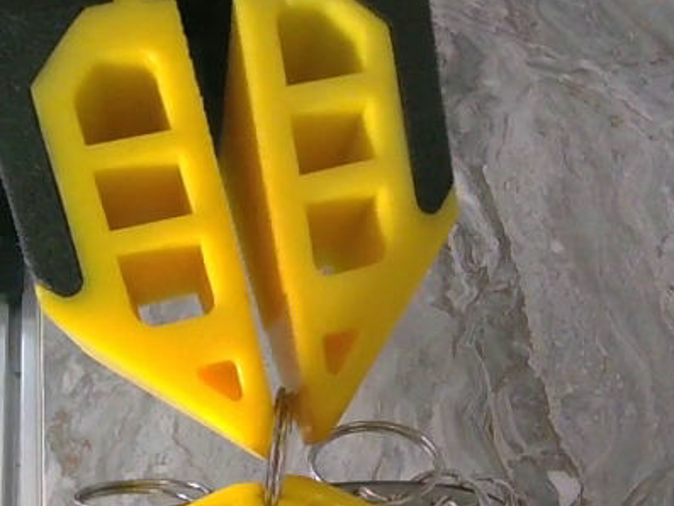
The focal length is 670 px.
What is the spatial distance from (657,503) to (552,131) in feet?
1.00

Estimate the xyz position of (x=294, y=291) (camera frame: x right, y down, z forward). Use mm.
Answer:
(-6, 5, 86)

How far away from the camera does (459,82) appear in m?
0.60

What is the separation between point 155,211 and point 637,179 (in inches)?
21.57

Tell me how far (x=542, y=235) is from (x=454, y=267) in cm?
8.0

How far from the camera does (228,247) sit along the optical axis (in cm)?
8.4

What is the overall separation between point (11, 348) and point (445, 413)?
10.42 inches

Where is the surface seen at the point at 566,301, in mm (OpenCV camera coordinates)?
(157, 34, 477)

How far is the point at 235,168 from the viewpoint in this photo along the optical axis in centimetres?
10.3

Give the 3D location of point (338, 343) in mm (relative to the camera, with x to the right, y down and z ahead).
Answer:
(0, 12, 91)

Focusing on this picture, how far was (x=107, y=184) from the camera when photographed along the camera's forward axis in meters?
0.08

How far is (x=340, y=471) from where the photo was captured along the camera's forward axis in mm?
375

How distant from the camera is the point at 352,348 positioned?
0.09 m

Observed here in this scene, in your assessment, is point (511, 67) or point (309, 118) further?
point (511, 67)

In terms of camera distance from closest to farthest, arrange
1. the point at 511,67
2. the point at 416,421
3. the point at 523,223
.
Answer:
the point at 416,421 → the point at 523,223 → the point at 511,67

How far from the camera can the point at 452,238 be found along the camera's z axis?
0.49 m

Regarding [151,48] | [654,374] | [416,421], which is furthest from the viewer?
[654,374]

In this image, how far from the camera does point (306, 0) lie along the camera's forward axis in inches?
3.35

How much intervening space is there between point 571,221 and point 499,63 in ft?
0.59

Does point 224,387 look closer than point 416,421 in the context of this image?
Yes

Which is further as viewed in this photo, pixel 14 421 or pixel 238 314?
pixel 14 421

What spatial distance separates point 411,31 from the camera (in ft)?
0.29

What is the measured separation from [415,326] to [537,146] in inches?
8.46
